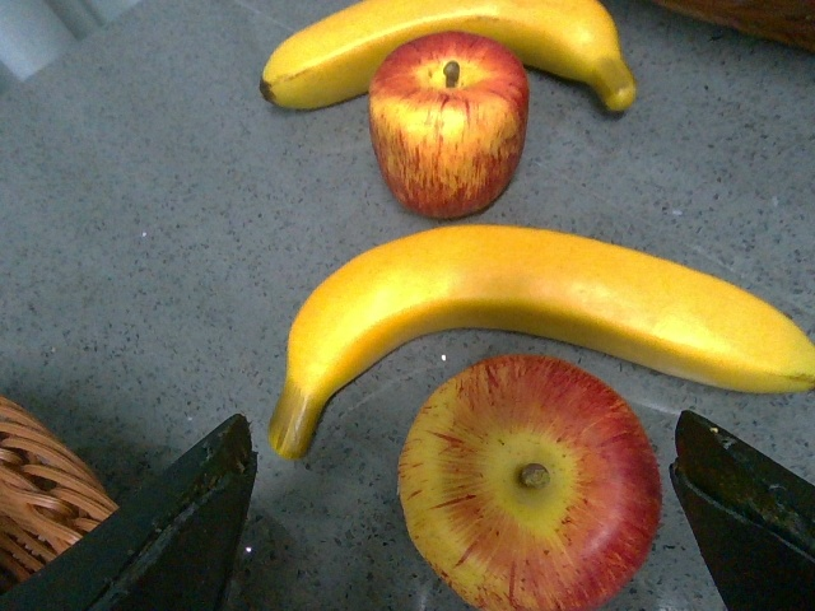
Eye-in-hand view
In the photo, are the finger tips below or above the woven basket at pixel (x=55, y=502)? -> The finger tips appear above the woven basket at pixel (x=55, y=502) in the photo.
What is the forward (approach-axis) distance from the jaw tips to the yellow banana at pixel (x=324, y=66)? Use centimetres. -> That'd be 21.7 centimetres.
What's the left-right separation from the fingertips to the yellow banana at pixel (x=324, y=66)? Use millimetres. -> 52 millimetres to the left, roughly.
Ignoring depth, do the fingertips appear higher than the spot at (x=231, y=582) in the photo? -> Yes.
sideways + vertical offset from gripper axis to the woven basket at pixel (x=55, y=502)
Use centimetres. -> Shift 10.4 centimetres to the left and 4.2 centimetres down.
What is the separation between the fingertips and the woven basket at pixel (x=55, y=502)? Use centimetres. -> I estimate 11.3 centimetres.
